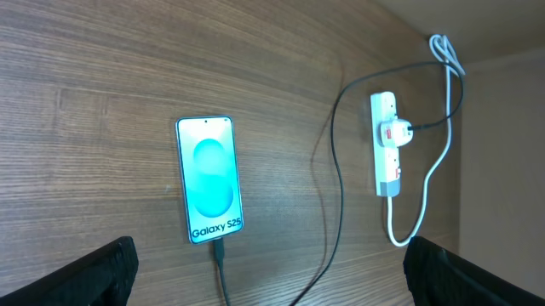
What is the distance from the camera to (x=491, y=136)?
2.506 ft

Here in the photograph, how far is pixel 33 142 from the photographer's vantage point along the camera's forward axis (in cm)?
24.0

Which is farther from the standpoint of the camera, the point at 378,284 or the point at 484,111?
the point at 484,111

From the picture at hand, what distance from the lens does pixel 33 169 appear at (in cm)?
24.0

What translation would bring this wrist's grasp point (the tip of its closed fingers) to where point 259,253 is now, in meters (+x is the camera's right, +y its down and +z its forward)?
(-0.018, 0.105, 0.287)

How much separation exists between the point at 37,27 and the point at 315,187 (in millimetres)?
386

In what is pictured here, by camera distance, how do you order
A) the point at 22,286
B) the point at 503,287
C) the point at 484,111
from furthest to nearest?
the point at 484,111, the point at 22,286, the point at 503,287

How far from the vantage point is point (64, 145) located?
0.831 feet

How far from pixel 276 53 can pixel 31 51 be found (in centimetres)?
27.9

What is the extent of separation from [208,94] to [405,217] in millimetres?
522

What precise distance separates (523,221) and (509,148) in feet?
0.627

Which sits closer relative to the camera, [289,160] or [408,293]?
[289,160]

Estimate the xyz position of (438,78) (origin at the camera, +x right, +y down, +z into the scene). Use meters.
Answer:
(0.452, -0.205, 0.745)

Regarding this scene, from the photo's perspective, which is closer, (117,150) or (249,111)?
(117,150)

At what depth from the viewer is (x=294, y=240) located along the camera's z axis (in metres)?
0.421

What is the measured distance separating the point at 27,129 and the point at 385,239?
1.948 feet

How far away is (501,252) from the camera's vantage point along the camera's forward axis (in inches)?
28.77

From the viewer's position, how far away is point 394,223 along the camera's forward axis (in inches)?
23.44

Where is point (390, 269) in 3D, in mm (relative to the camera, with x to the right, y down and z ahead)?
(250, 248, 584)

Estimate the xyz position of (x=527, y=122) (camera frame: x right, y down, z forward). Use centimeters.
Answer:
(65.7, -8.0, 70.4)

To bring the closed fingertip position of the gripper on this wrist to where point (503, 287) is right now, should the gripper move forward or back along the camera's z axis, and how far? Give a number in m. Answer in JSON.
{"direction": "back", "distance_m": 0.035}

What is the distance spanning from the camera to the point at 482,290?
62 mm

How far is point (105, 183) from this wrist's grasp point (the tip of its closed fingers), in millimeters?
243

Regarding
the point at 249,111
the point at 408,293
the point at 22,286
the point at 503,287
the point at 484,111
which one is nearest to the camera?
the point at 503,287

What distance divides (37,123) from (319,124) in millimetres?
359

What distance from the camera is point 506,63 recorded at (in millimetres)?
745

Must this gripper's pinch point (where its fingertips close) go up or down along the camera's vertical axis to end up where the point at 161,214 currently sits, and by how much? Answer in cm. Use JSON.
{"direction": "down", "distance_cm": 3.4}
